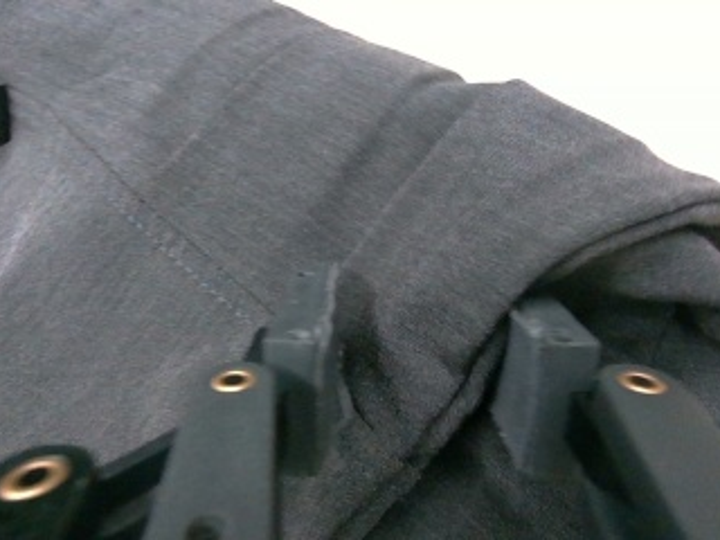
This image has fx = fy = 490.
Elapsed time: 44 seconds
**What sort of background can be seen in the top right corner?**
A plain white background

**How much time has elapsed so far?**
44 seconds

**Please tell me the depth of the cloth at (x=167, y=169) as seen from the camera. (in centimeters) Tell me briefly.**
I'd say 13.3 cm.

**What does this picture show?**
It shows a close-up of dark grey fabric with a robotic gripper's two black fingers positioned around a fold in it.

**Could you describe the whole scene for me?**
Crumpled dark grey fabric with visible seams and stitching fills most of the view. Two dark gripper fingers with brass-coloured rings at their joints reach in from the bottom, on either side of a fold. The area beyond the fabric at the top right is bright white.

